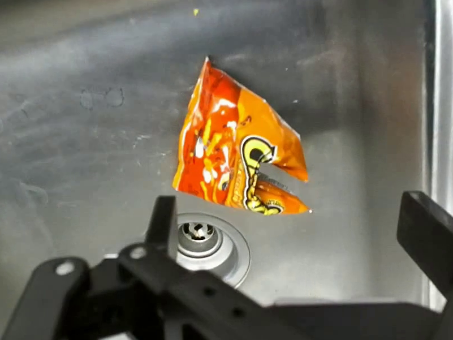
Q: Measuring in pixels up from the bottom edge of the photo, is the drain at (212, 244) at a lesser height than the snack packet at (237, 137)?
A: yes
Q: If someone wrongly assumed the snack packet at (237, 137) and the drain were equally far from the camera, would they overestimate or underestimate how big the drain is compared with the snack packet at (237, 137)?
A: underestimate
